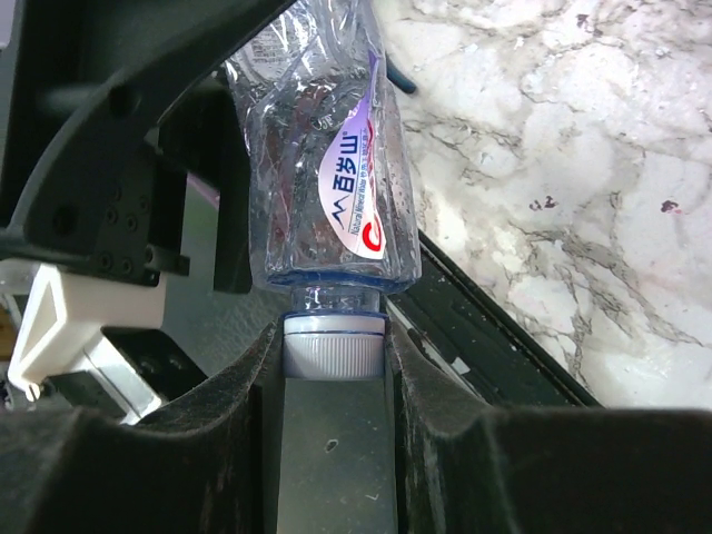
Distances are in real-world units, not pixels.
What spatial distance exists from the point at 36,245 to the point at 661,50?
371mm

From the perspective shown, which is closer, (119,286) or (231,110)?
(119,286)

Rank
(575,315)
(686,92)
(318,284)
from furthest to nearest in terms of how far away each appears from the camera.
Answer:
(575,315) → (686,92) → (318,284)

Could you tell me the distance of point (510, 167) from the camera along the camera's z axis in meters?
0.365

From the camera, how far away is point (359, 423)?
0.491 metres

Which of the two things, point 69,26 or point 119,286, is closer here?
point 69,26

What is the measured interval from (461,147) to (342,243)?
30.4 centimetres

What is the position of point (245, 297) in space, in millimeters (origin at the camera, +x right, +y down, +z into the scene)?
(-157, 38, 599)

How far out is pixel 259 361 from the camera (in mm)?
104

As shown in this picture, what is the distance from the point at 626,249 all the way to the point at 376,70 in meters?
0.274

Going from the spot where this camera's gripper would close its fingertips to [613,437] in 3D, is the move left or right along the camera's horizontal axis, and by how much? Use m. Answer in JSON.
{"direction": "right", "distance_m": 0.025}

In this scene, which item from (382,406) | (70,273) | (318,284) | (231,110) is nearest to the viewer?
(318,284)

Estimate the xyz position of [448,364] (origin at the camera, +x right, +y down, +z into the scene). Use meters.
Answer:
(0.086, 0.090, 0.418)

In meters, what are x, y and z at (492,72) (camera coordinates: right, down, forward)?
(0.112, -0.167, 0.367)

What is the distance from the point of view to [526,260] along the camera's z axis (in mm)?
363

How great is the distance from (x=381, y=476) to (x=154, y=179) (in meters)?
0.424

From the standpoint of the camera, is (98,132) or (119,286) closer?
(98,132)

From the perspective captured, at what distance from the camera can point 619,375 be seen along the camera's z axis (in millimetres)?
328

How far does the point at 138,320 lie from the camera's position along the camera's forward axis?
0.178 metres

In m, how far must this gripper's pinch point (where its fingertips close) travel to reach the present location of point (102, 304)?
0.091

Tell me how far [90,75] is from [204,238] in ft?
1.799

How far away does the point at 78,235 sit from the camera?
10.8 centimetres

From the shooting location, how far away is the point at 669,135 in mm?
296

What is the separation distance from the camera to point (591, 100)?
323mm

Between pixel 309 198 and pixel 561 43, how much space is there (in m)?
0.309

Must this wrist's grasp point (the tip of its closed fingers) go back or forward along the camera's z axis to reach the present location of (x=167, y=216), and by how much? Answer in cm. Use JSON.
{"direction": "forward", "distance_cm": 4.1}

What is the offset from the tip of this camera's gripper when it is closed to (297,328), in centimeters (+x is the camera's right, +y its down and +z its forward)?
(-1.2, -0.3, -2.2)
